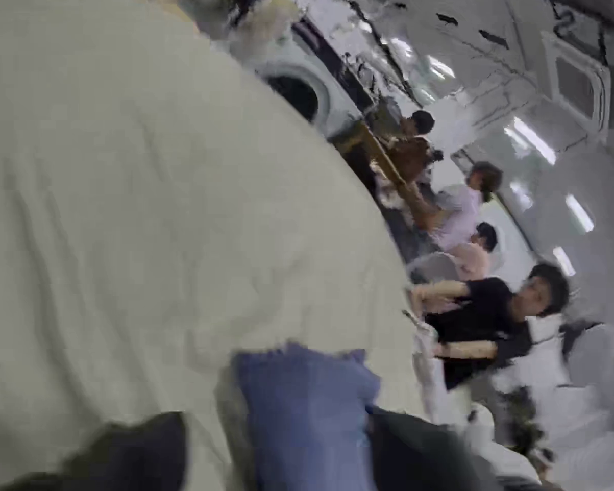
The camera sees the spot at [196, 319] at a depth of 179 mm.
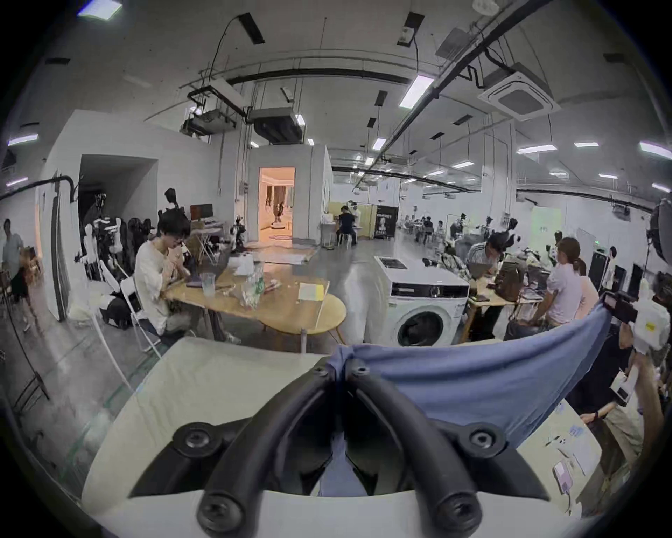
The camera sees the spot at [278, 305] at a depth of 1004 mm.
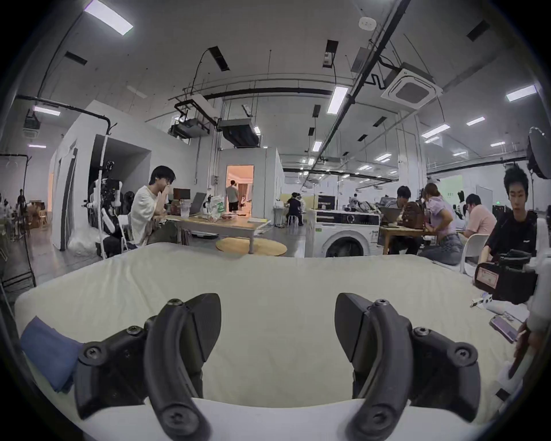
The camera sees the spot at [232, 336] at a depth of 312 mm.
